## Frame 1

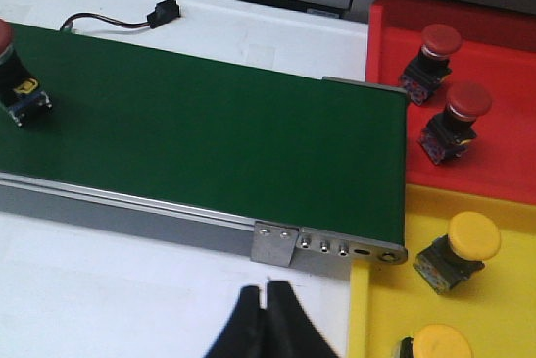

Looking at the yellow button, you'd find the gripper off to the left in this shot.
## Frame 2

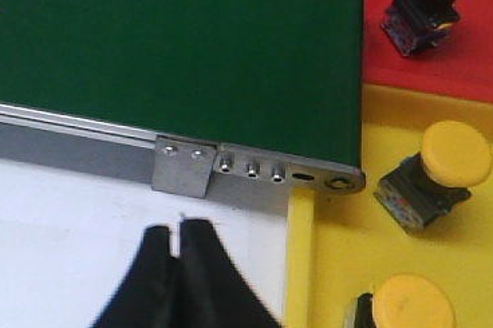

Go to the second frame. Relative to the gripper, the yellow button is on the right.
